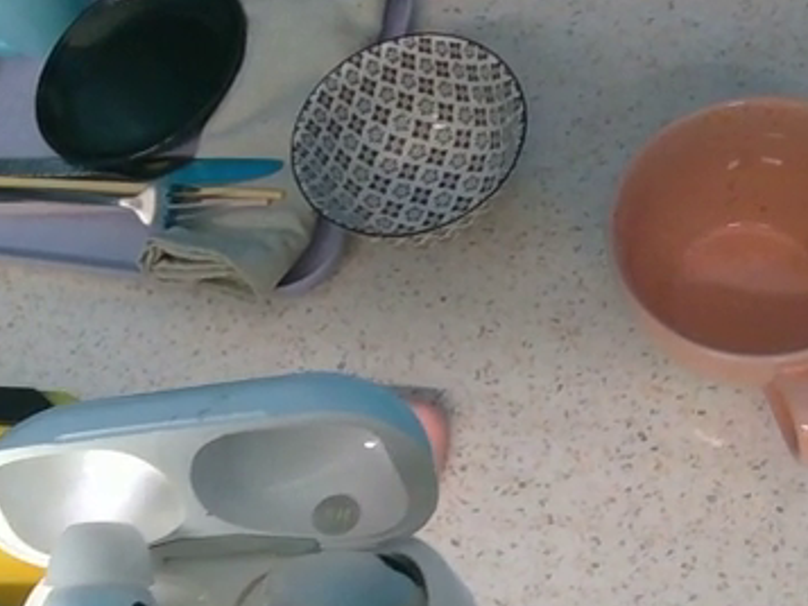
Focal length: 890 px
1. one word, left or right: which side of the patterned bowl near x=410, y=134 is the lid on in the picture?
Left.
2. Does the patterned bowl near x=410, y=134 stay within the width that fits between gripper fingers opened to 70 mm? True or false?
False.
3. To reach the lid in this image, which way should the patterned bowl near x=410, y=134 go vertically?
Down.
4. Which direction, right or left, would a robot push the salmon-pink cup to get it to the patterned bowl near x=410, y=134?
Left.
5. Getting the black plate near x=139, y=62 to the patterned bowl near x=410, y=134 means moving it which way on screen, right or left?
Right.
